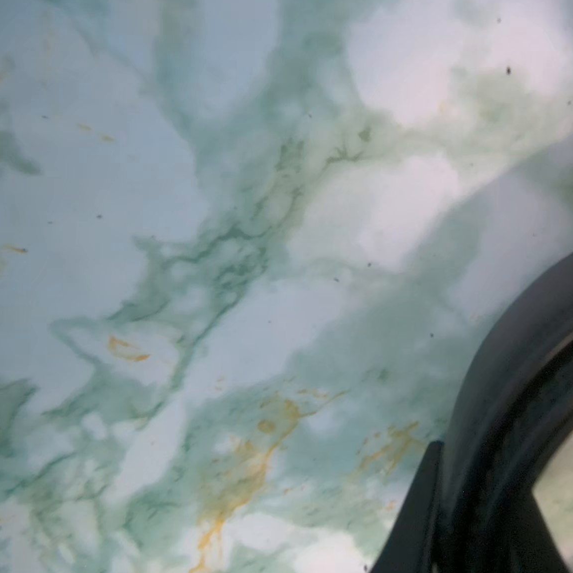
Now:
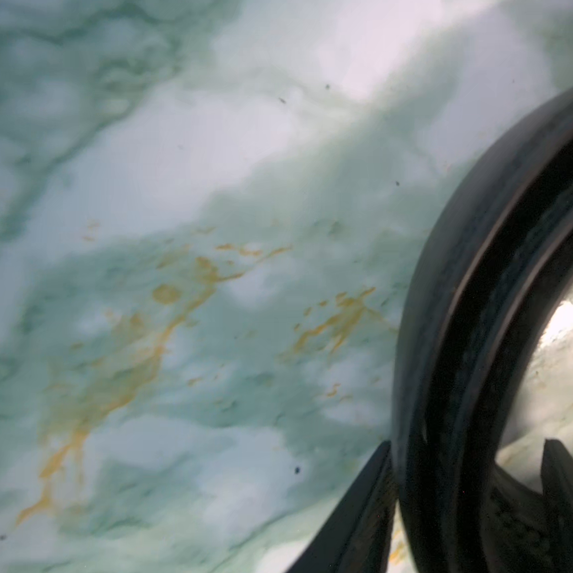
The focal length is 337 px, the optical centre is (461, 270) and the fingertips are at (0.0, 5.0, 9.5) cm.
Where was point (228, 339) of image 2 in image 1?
[309, 460]
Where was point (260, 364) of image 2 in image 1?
[332, 480]
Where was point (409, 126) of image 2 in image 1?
[439, 286]
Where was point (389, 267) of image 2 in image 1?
[430, 405]
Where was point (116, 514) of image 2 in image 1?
out of view
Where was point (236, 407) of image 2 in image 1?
[317, 512]
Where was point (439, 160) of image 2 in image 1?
[467, 312]
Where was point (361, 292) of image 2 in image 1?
[408, 426]
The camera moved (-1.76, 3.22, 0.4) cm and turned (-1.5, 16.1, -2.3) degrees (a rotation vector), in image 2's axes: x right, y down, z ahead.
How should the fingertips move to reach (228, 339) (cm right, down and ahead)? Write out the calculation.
Same point in image 1: (309, 460)
Lens distortion: small
With the camera's turn undone = (309, 460) rotated by (1.5, -16.1, 2.3) degrees = (169, 475)
Parallax in y = 475 - 339 = 136 px
Pixels from centre = 475 - 270 = 205 px
Depth = (focal length * move down - pixels from centre * move ahead) / parallax = (337 * 3.22 - 205 * 0.4) / 136 = (1085.14 - 82) / 136 = 1003.14 / 136 = 7.4 cm
Right of the camera = (x - centre x) * depth / focal length = (228 - 461) * 7.4 / 337 = -5.1 cm
Down from the camera = (y - centre y) * depth / focal length = (339 - 270) * 7.4 / 337 = 1.5 cm
From the fingertips = (right, down, depth) - fingertips = (-5.1, 1.5, 7.4) - (0.0, 5.0, 9.5) = (-5.1, -3.5, -2.1) cm
Between the fingers? no
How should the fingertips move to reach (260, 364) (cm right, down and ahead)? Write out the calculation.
Same point in image 1: (332, 480)
Lens distortion: small
With the camera's turn undone = (332, 480) rotated by (1.5, -16.1, 2.3) degrees = (200, 494)
Parallax in y = 494 - 364 = 130 px
Pixels from centre = 494 - 270 = 224 px
Depth = (focal length * move down - pixels from centre * move ahead) / parallax = (337 * 3.22 - 224 * 0.4) / 130 = (1085.14 - 89.6) / 130 = 995.54 / 130 = 7.7 cm
Right of the camera = (x - centre x) * depth / focal length = (260 - 461) * 7.7 / 337 = -4.6 cm
Down from the camera = (y - centre y) * depth / focal length = (364 - 270) * 7.7 / 337 = 2.1 cm
From the fingertips = (right, down, depth) - fingertips = (-4.6, 2.1, 7.7) - (0.0, 5.0, 9.5) = (-4.6, -2.9, -1.8) cm
Between the fingers? no
